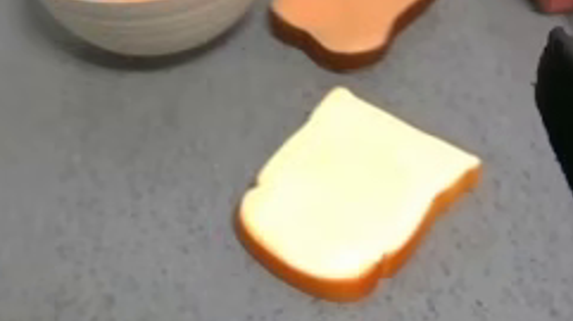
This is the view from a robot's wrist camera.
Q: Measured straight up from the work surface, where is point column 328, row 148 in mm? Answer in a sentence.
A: It's 21 mm up.
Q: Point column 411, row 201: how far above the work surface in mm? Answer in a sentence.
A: Its height is 20 mm.
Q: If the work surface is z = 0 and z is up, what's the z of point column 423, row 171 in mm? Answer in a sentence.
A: Its height is 20 mm.
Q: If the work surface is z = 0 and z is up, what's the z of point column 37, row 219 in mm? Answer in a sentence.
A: Its height is 0 mm.
